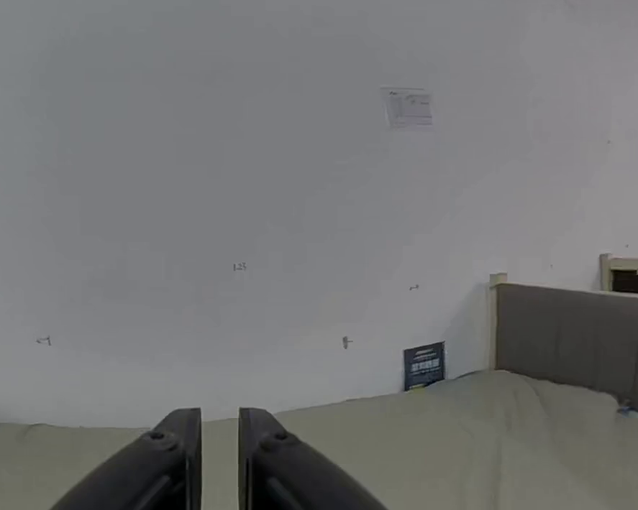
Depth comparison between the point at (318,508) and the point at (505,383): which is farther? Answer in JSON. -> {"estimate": "point at (505,383)"}
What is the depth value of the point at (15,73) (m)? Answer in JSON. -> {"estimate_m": 1.01}
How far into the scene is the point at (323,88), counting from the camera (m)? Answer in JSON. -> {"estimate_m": 1.36}
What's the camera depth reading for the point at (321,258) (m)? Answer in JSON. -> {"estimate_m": 1.35}
